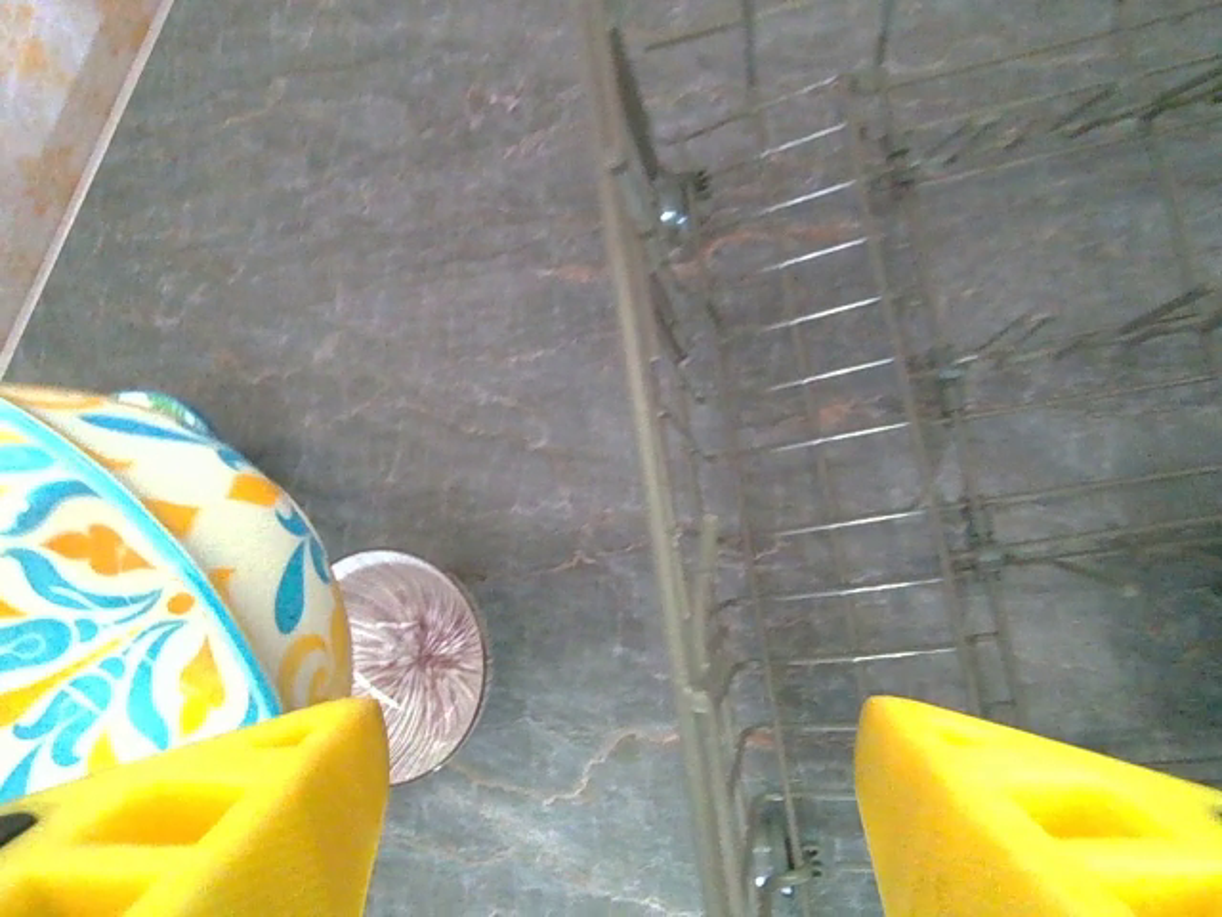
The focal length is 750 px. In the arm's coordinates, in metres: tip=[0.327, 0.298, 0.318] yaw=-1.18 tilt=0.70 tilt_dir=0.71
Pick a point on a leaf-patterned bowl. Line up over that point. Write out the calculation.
Leaf-patterned bowl: pixel (128, 663)
Spot straight below the gripper: (694, 686)
Gap right in the picture ≈ -0.132 m
Gap up in the picture ≈ 0.002 m
Picture right, in the arm's axes = (cos(yaw), sin(yaw)) = (cos(-1.18), sin(-1.18)) = (0.381, -0.925)
Picture up, in the arm's axes = (-sin(yaw), cos(yaw)) = (0.925, 0.381)
Move = gap right · picture right + gap up · picture up = -0.132 · (0.381, -0.925) + 0.002 · (0.925, 0.381) = (-0.048, 0.123) m
New position = tip + move = (0.327, 0.298) + (-0.048, 0.123) = (0.279, 0.421) m
Distance to move = √((-0.048)² + 0.123²) = 0.132 m
Lined up to begin with (within 0.02 m)? 0.132 ≥ 0.02, so no
